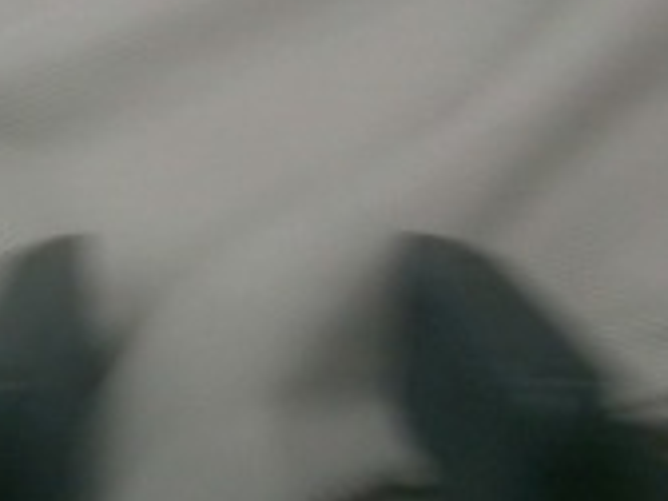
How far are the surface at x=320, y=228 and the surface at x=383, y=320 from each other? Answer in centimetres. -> 1.4 cm
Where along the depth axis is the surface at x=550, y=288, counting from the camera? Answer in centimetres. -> 12.5 cm
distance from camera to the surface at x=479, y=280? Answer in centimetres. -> 9.4 cm
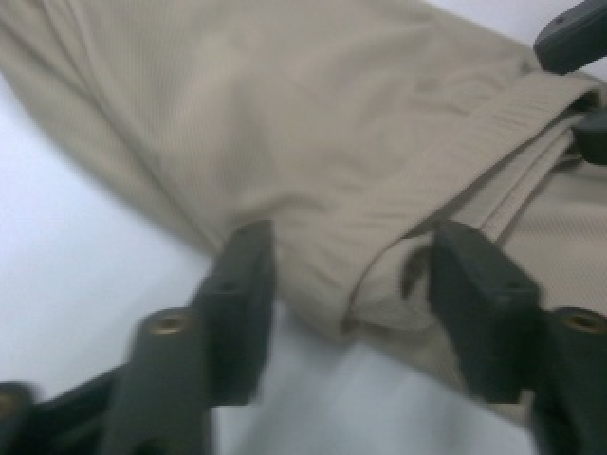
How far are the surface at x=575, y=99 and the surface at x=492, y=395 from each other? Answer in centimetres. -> 11.2 cm
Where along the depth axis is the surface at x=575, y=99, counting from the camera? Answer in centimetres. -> 13.3 cm
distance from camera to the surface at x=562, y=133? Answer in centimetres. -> 12.8 cm
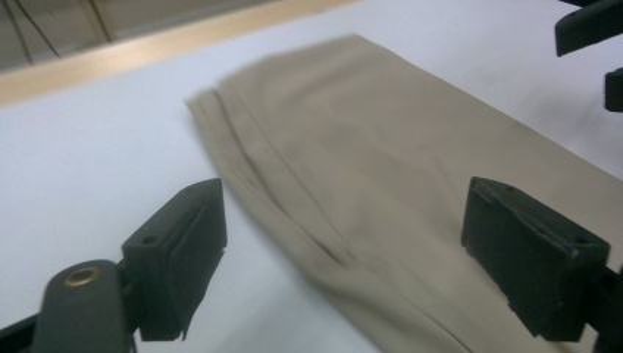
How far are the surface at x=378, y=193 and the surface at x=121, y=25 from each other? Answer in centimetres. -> 142.9 cm
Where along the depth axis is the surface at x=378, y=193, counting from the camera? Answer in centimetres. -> 18.9 cm
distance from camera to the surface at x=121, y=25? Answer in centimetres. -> 122.7 cm
